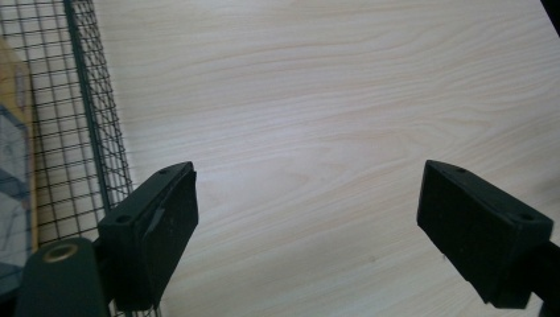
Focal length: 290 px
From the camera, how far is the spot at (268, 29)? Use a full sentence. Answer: The range from the camera to the spot at (268, 29) is 28.7 cm.
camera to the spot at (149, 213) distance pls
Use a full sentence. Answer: The camera sees the spot at (149, 213) at a depth of 6.9 cm.
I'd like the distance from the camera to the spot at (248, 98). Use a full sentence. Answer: The estimated depth of the spot at (248, 98) from the camera is 26.5 cm.
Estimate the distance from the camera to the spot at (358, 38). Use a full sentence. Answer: Relative to the camera, the spot at (358, 38) sits at a depth of 31.1 cm.
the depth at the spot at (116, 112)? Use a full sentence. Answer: The spot at (116, 112) appears at a camera distance of 23.4 cm.
